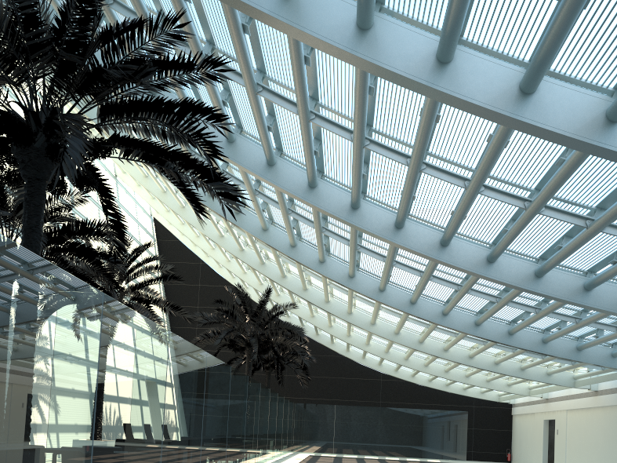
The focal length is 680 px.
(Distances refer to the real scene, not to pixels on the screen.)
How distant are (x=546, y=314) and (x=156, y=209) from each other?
72.5 ft

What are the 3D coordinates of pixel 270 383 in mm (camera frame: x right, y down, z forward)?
(-2112, 8362, 37490)

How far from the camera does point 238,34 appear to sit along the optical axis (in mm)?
9982

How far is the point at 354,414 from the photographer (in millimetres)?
35505

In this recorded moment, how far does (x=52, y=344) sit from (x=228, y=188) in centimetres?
292

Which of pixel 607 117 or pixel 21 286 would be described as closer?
pixel 21 286

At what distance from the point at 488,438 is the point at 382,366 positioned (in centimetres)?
704

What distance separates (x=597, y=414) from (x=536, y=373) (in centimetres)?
265

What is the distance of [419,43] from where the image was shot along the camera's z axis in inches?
318

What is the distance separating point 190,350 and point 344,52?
577cm

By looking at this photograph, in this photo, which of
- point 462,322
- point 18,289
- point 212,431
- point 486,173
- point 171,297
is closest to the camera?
point 18,289

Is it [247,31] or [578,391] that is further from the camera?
[578,391]

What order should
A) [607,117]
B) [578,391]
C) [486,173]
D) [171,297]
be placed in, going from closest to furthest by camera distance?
1. [607,117]
2. [486,173]
3. [578,391]
4. [171,297]

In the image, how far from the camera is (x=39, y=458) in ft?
19.0

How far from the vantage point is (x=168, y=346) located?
10.1 m

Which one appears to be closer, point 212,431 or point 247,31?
point 247,31

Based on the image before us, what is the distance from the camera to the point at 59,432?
245 inches

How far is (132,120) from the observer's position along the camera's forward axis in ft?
28.7

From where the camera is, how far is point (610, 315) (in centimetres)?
1609

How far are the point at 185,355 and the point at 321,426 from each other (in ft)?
84.4

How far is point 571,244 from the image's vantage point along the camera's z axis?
11.4 m

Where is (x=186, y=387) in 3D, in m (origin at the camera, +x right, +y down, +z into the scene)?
(-2.06, 2.59, 11.31)

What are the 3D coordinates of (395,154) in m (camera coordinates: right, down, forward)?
(1.35, -1.15, 11.13)
